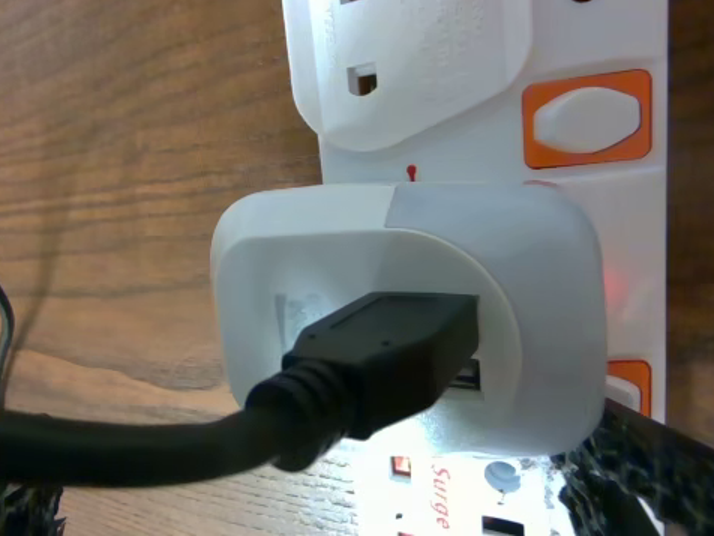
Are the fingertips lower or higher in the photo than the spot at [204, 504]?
higher
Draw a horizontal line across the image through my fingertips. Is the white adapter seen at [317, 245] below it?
no
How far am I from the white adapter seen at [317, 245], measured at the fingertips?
4.2 centimetres
